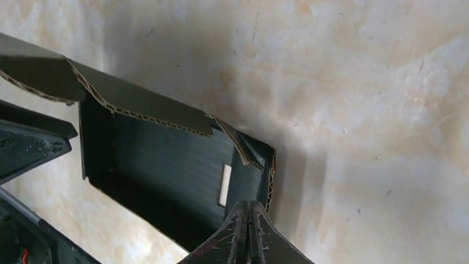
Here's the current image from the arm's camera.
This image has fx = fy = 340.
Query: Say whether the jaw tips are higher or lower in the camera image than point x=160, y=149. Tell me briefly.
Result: In the camera image, the jaw tips appear lower than point x=160, y=149.
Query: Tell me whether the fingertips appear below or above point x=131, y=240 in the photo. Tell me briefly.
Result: The fingertips appear above point x=131, y=240 in the photo.
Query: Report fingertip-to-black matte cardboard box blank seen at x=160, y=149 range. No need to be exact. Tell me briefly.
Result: Looks like 119 millimetres.
